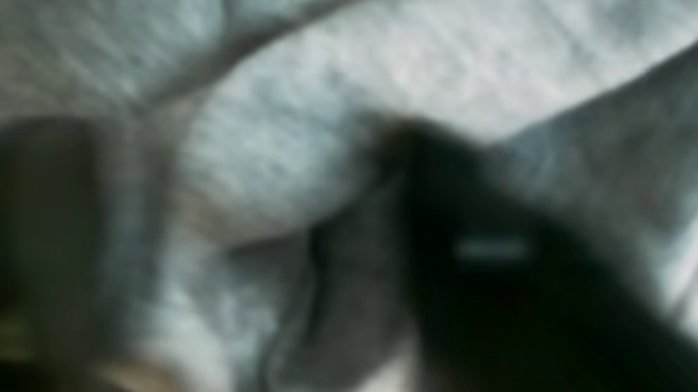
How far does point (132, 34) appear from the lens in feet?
0.360

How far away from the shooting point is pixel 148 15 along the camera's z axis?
11.0 centimetres

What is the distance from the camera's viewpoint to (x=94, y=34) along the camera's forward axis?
0.110m

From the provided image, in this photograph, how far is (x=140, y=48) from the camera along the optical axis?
11.0 centimetres

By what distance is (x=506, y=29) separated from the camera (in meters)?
0.098
